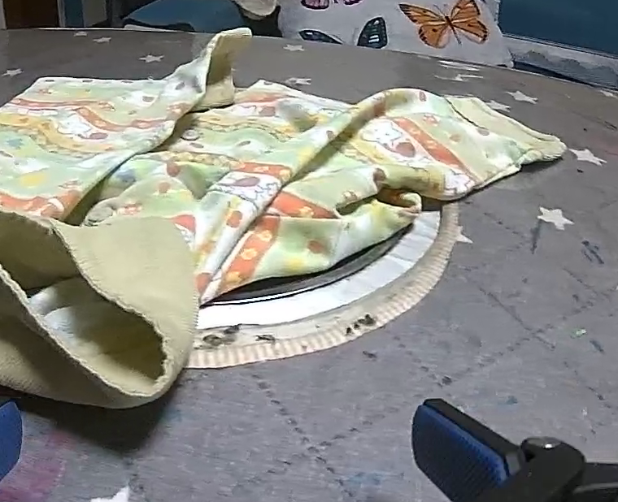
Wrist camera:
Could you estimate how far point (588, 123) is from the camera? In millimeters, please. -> approximately 485 mm
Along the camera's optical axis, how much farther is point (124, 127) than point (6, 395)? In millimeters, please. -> approximately 200 mm
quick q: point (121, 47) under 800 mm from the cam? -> yes
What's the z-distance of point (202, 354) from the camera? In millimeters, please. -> approximately 227 mm
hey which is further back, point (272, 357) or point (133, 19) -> point (133, 19)
